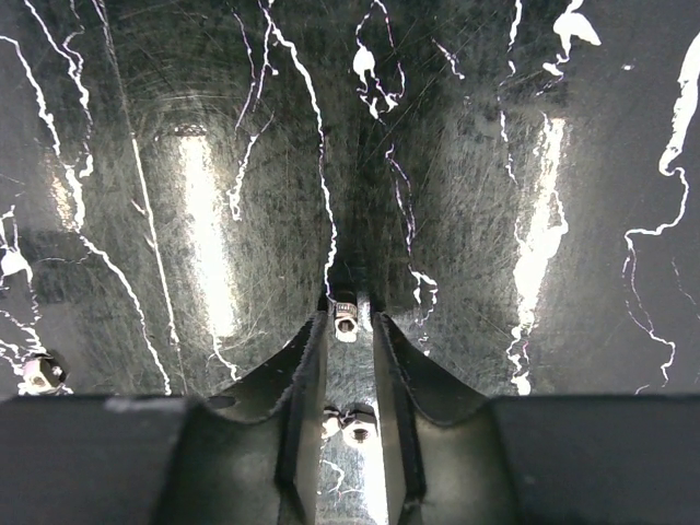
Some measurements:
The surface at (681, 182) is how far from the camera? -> 132mm
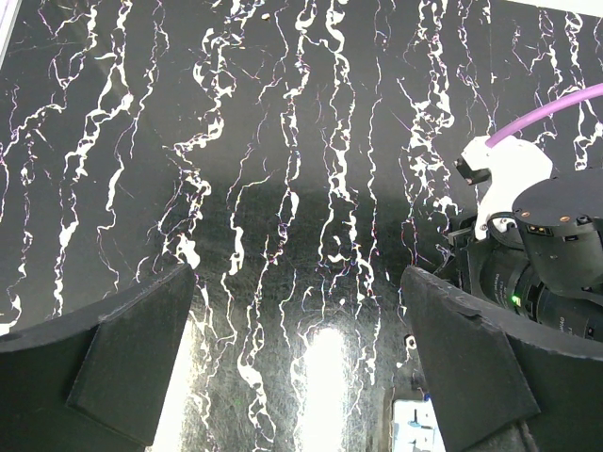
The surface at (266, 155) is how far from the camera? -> 425mm
